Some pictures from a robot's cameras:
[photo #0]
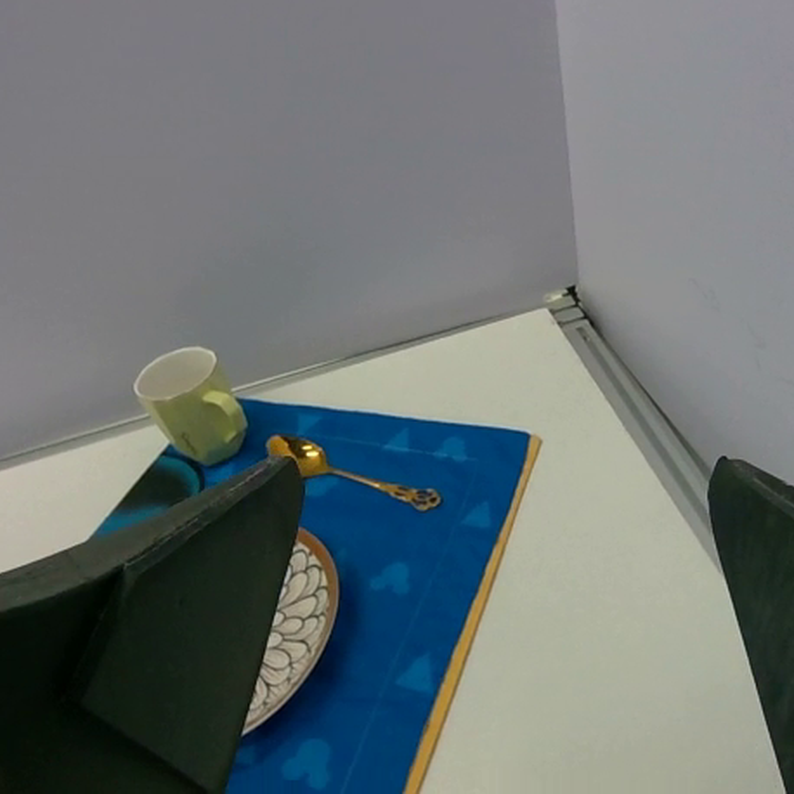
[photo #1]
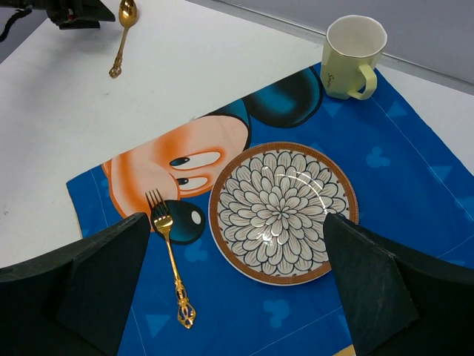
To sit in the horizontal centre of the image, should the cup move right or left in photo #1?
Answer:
left
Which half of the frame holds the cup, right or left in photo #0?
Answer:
left
